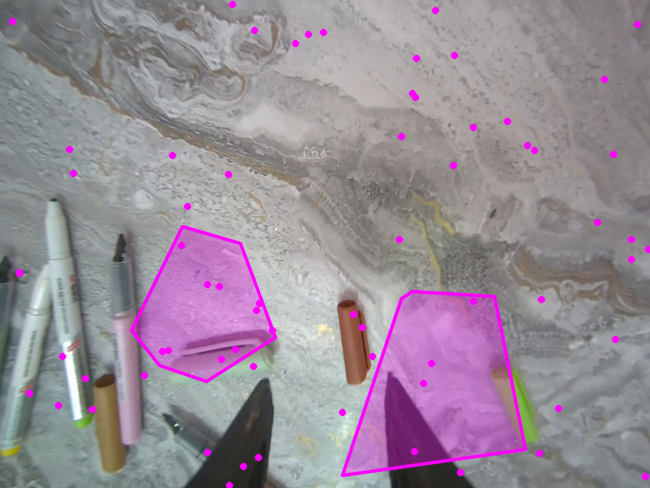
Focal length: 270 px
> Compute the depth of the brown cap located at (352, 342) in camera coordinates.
about 5.8 inches
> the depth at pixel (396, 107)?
about 5.2 inches
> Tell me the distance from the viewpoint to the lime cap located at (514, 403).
about 5.8 inches
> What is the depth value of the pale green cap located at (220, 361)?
about 6.1 inches
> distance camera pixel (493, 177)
about 5.3 inches
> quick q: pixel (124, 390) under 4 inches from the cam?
no
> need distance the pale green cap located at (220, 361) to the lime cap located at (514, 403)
about 6.4 inches
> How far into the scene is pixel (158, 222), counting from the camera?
about 5.9 inches
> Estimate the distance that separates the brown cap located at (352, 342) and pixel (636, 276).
about 5.9 inches
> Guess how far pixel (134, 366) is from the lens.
about 6.4 inches
